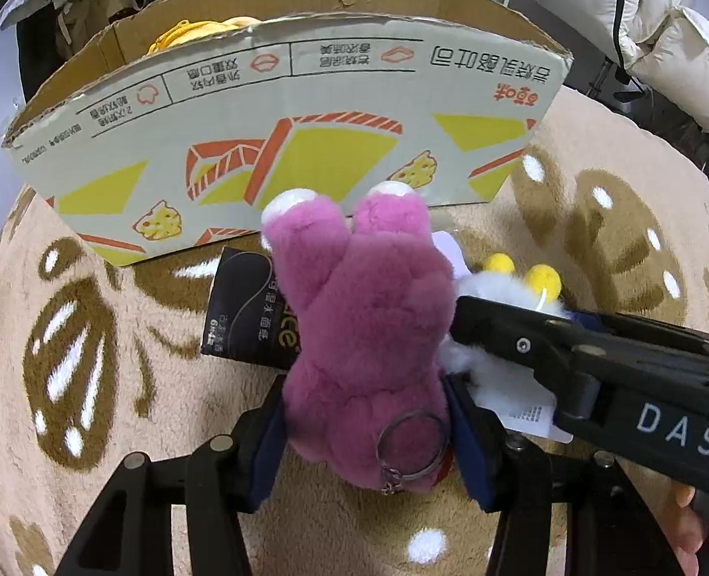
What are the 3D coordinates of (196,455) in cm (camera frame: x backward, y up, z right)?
(-6.6, -4.3, -4.2)

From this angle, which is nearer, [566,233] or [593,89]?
[566,233]

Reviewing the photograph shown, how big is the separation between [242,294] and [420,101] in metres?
0.103

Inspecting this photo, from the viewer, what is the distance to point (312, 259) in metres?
0.093

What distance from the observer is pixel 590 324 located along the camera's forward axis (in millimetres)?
104

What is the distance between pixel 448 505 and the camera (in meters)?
0.118

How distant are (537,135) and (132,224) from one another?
0.977 ft

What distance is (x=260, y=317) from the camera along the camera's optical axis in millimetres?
121

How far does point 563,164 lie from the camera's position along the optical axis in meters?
0.202

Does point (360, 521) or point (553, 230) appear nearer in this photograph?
point (360, 521)

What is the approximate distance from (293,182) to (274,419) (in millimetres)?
97

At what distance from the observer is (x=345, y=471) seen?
0.301ft

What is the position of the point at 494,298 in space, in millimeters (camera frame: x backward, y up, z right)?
(-103, -3, 49)

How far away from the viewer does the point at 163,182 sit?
10.7 centimetres

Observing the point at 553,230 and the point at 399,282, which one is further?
the point at 553,230

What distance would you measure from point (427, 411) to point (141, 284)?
0.164 metres

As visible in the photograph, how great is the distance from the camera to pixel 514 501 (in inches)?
1.92

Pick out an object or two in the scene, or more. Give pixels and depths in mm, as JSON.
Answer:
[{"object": "fluffy pink plush", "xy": [367, 325], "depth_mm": 87}, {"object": "printed cardboard box", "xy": [281, 138], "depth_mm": 107}]
